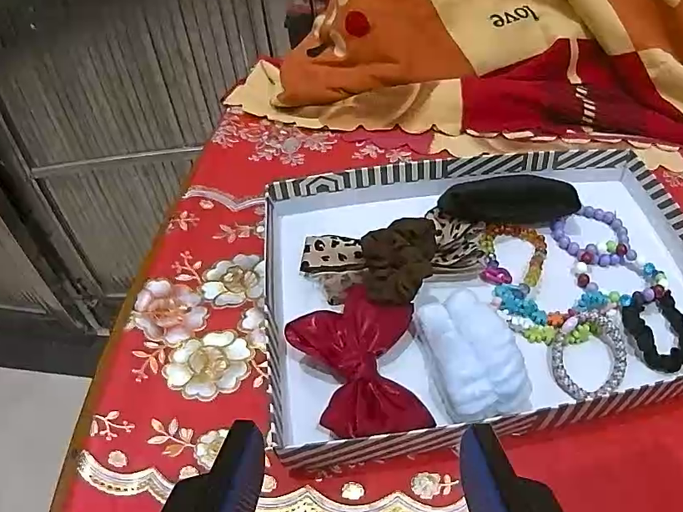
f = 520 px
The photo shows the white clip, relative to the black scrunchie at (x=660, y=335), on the left.
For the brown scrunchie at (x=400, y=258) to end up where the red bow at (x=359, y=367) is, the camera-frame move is 2.7 centimeters left, 6.8 centimeters down and 2.4 centimeters back.
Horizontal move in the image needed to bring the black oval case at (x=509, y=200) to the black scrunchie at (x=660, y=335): right.
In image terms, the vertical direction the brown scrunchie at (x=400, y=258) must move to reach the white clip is down.
